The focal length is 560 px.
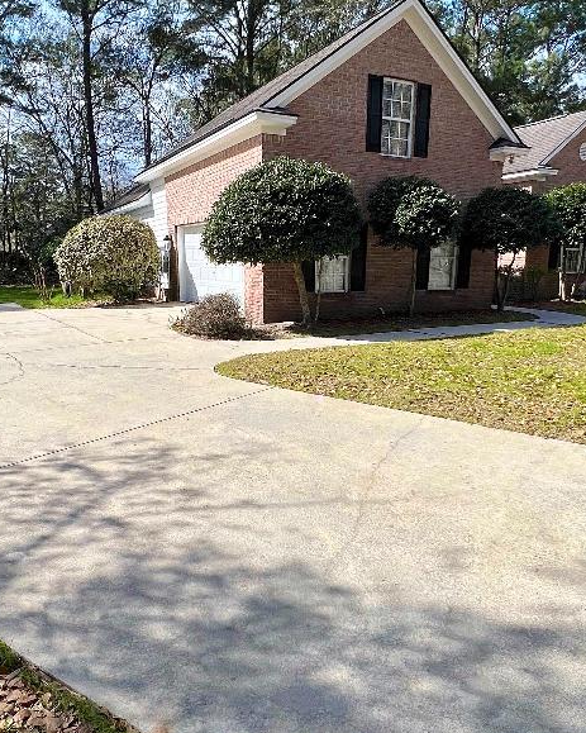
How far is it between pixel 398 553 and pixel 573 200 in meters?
17.7

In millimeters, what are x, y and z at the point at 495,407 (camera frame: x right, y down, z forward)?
(1994, 405, 5616)

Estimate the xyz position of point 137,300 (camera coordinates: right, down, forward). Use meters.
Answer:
(-4.57, -1.92, 16.46)

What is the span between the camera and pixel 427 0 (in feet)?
91.9

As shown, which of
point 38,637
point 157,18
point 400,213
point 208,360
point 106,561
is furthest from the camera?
point 157,18

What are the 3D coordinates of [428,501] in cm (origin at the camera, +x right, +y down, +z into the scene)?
(83, 83, 345)

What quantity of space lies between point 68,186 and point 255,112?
2233 centimetres

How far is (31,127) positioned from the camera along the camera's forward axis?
2989cm

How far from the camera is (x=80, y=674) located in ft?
6.38

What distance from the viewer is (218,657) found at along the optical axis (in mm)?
2062

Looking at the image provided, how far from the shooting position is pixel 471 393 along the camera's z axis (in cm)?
612

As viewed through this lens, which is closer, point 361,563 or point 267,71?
point 361,563

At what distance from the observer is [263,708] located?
1818 mm

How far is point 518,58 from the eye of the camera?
94.1 ft

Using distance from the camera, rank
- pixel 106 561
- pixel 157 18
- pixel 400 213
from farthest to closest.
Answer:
pixel 157 18
pixel 400 213
pixel 106 561

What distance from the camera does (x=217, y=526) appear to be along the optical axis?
10.0ft

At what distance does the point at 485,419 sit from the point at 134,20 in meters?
28.8

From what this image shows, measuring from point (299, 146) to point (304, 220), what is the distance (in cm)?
278

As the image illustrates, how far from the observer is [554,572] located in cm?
269

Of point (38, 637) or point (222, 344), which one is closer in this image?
point (38, 637)

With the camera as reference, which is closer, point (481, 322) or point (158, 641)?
point (158, 641)

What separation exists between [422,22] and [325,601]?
13663mm

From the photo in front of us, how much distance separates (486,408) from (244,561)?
359cm
